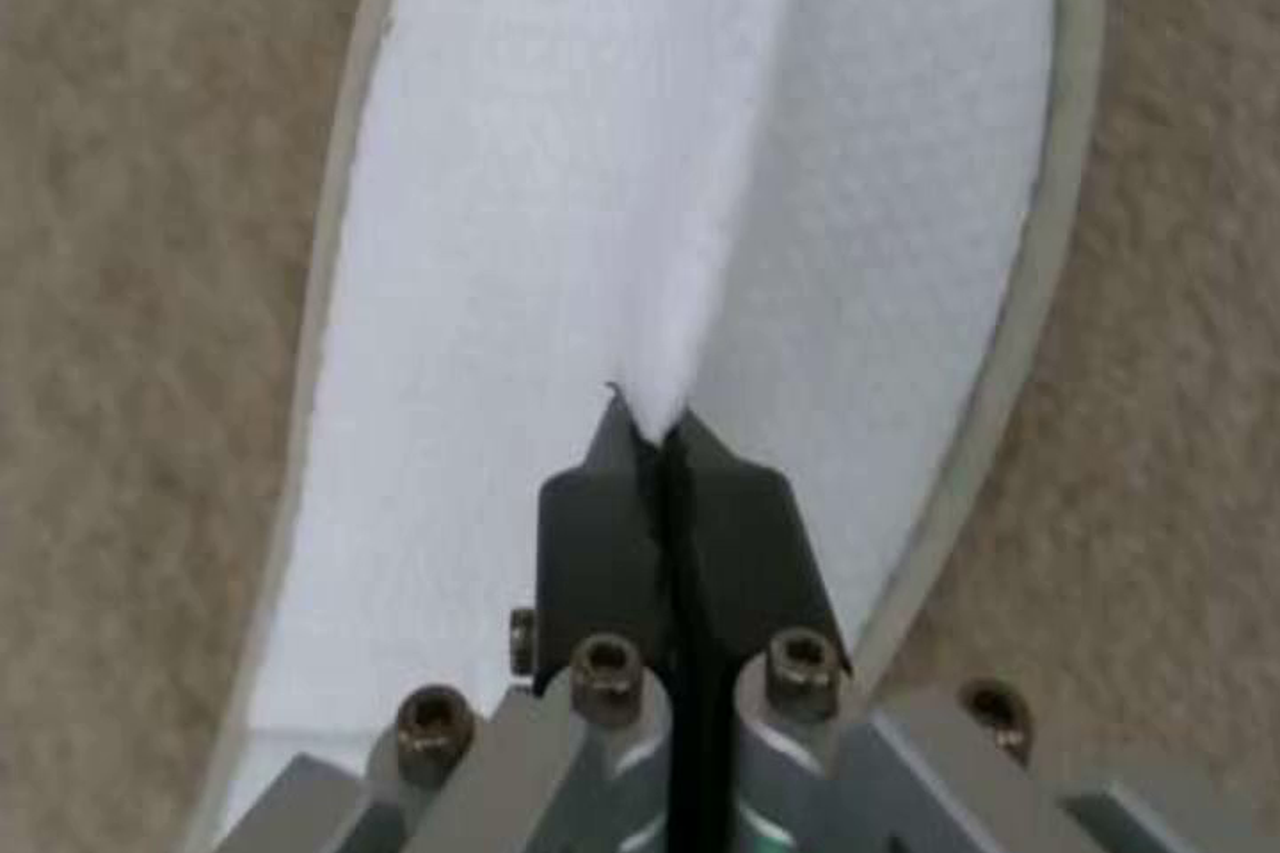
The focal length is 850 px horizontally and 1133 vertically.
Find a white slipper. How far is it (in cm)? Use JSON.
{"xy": [720, 95], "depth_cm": 13.6}
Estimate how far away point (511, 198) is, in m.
0.160
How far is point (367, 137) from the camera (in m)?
0.169
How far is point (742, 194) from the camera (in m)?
0.138
